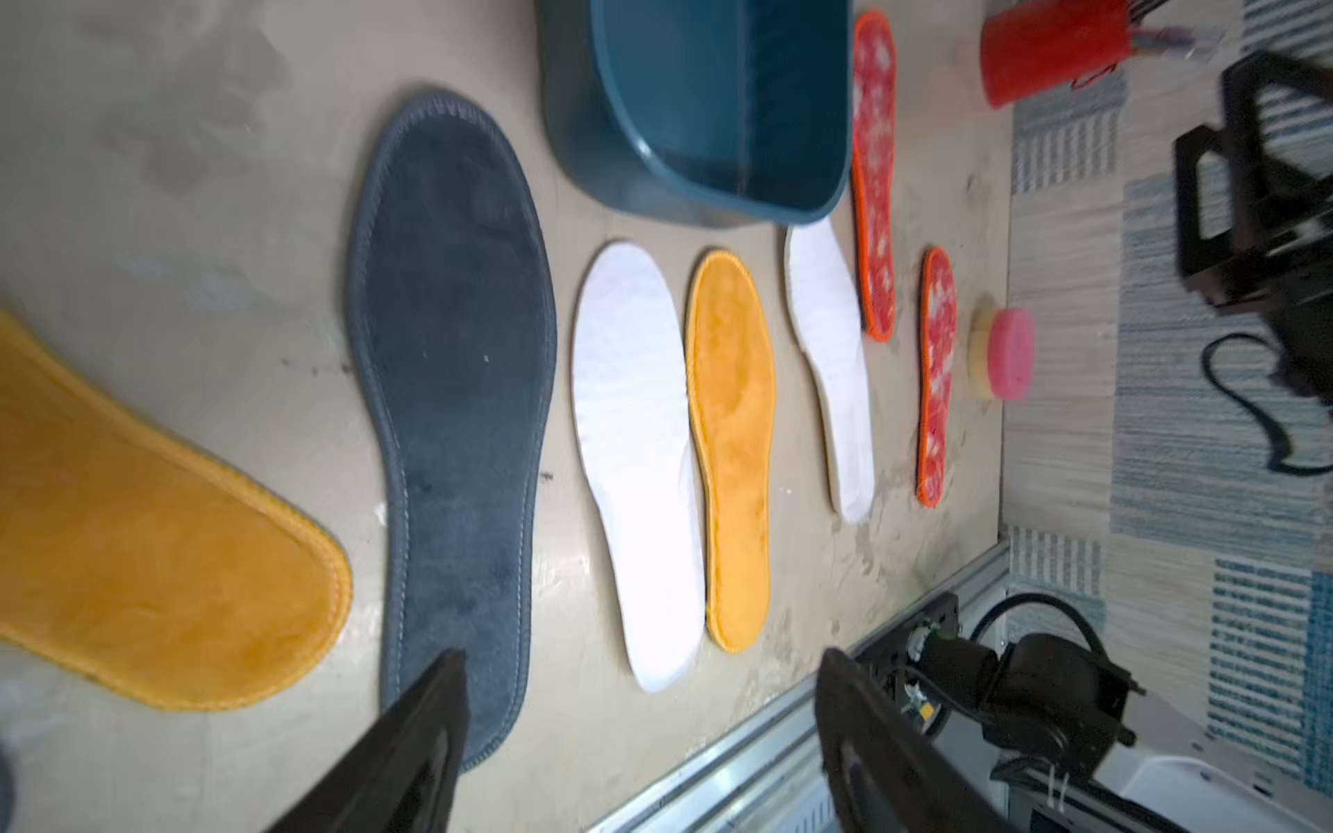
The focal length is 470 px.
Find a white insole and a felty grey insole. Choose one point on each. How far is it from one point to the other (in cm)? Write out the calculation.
White insole: pixel (632, 406), depth ≈ 24.8 cm
Felty grey insole: pixel (451, 305), depth ≈ 18.6 cm
Offset in the image plane ≈ 8.0 cm
Depth offset = 24.8 - 18.6 = 6.2 cm
Distance = √(offset in the image plane² + depth offset²) = √(8.0² + 6.2²) = 10.1 cm
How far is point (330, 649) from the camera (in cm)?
17.3
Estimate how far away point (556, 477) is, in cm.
22.4
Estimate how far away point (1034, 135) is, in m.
0.614
